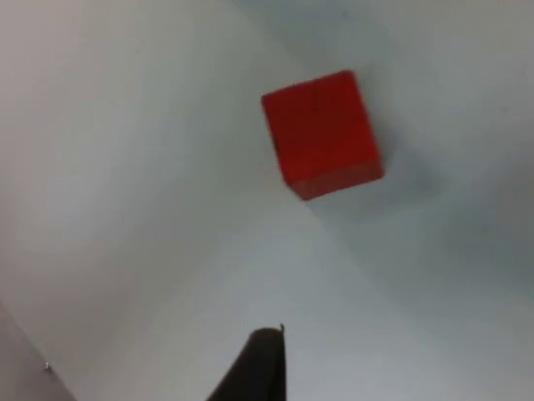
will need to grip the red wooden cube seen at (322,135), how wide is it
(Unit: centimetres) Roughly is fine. 5 cm
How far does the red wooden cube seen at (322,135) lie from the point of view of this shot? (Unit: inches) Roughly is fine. 11 in
